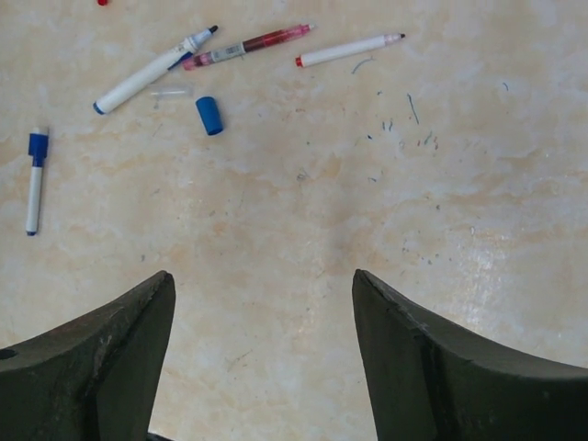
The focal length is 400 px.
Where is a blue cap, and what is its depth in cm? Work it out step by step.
Position in the image: (207, 105)
Edge pixels: (204, 97), (216, 134)
Apparent size = sqrt((216 - 204)^2 + (134 - 97)^2) = 39 px
Actual size ≈ 3.4 cm
Distance from the camera = focal length * actual size / apparent size = 400 * 3.4 / 39 = 34.9 cm
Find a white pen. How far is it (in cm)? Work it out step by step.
Position in the image: (155, 69)
Edge pixels: (96, 110), (216, 27)
Apparent size = sqrt((216 - 96)^2 + (110 - 27)^2) = 146 px
Actual size ≈ 13.6 cm
Distance from the camera = focal length * actual size / apparent size = 400 * 13.6 / 146 = 37.3 cm
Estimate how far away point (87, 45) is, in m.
0.390
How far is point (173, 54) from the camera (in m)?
0.352
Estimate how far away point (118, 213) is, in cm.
38.5
